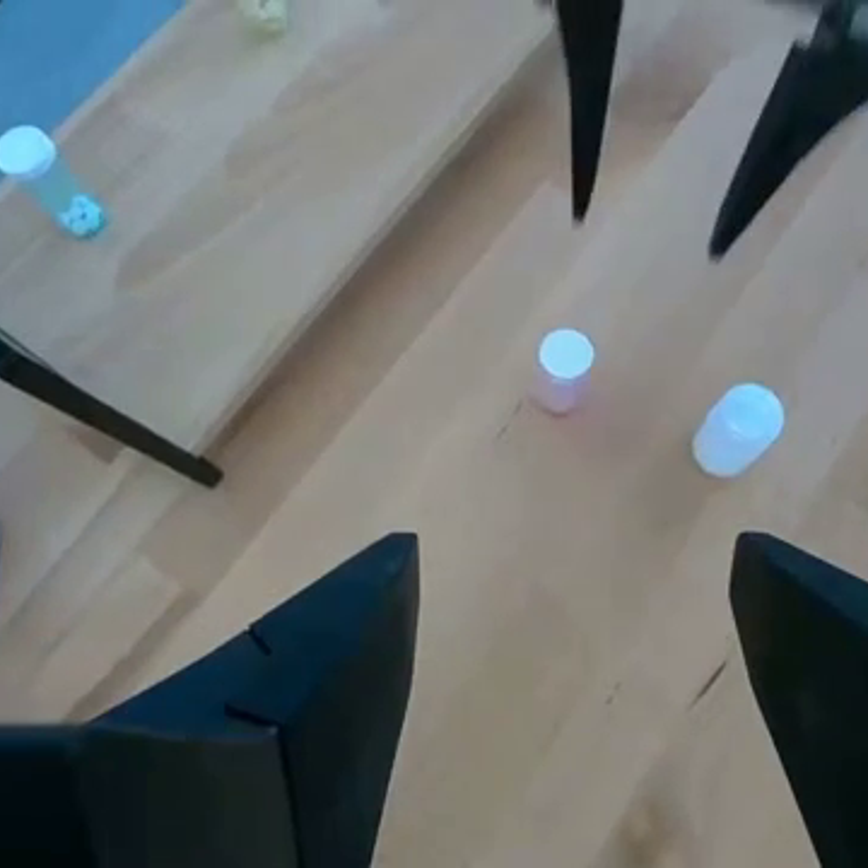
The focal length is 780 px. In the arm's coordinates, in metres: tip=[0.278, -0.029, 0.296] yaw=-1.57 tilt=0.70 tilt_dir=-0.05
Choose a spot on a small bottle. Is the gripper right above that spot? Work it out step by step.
Small bottle: pixel (25, 155)
Spot straight below the gripper: (499, 683)
Gap right in the image ≈ -0.232 m
Gap up in the image ≈ 0.238 m
Image right, in the arm's axes = (cos(yaw), sin(yaw)) = (cos(-1.57), sin(-1.57)) = (0.001, -1.000)
Image up, in the arm's axes = (-sin(yaw), cos(yaw)) = (1.000, 0.001)
Move = gap right · image right + gap up · image up = -0.232 · (0.001, -1.000) + 0.238 · (1.000, 0.001) = (0.238, 0.232) m
New position = tip + move = (0.278, -0.029) + (0.238, 0.232) = (0.516, 0.203) m
Distance to move = √(0.238² + 0.232²) = 0.332 m
Lined up (within 0.02 m)? 0.332 ≥ 0.02, so no
